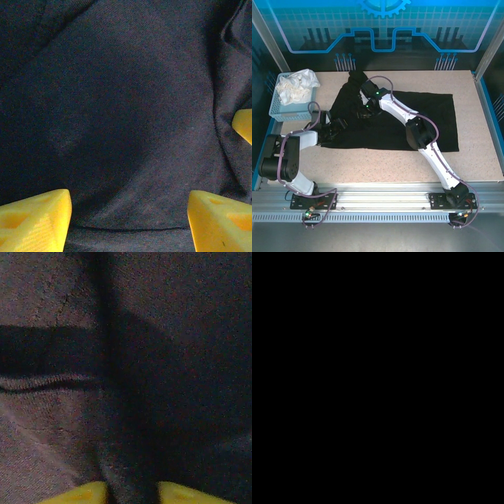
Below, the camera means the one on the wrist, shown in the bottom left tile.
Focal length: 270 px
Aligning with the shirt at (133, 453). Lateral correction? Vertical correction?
right by 0.1 centimetres and up by 1.6 centimetres
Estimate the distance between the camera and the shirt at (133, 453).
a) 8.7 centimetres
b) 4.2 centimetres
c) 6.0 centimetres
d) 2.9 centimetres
a)
